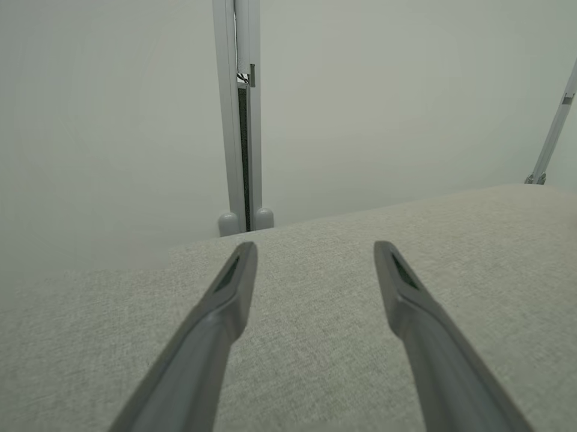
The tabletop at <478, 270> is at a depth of 0.211 m.
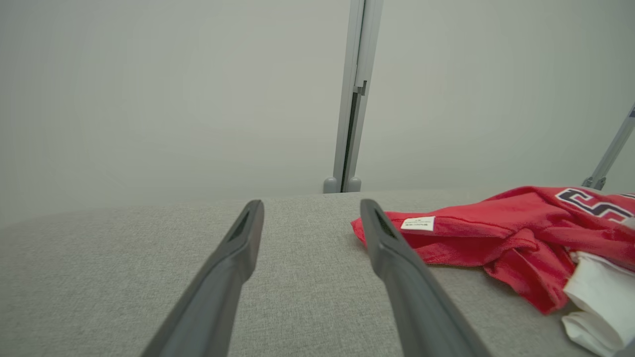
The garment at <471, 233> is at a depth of 0.214 m.
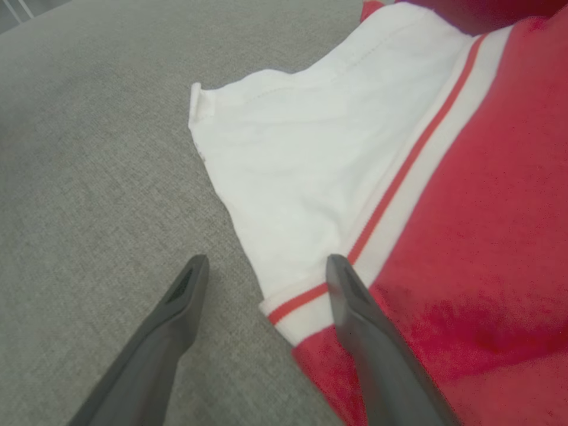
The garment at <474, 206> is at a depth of 0.096 m.
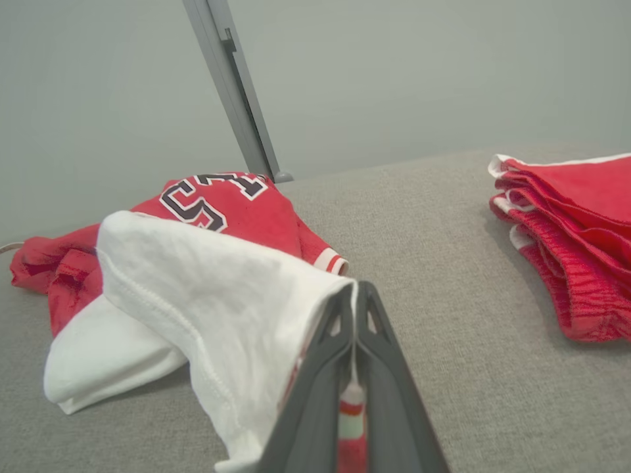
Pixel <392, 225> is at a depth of 0.270 m.
